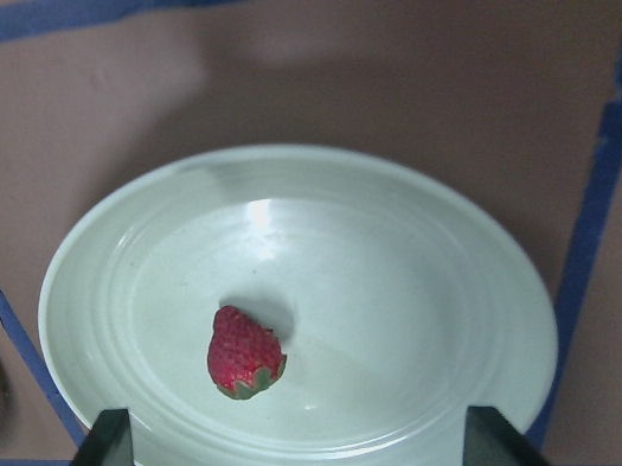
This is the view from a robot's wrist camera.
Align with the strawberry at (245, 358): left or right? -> left
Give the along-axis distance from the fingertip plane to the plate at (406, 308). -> roughly 54 mm
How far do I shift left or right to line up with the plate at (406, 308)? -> right: 43 mm
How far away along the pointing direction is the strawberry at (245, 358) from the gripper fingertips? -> roughly 54 mm
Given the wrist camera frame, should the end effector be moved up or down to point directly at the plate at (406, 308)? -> up
